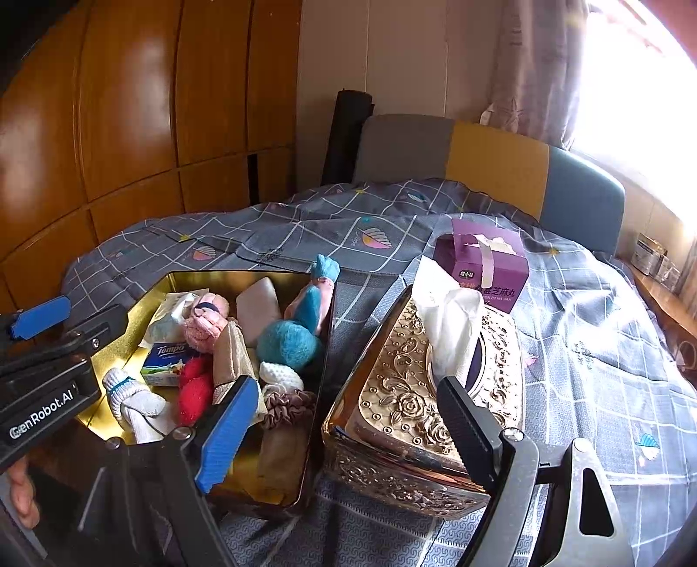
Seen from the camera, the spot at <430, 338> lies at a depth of 14.9cm.
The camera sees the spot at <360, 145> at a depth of 97.1cm.
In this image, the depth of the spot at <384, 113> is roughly 103.9cm.
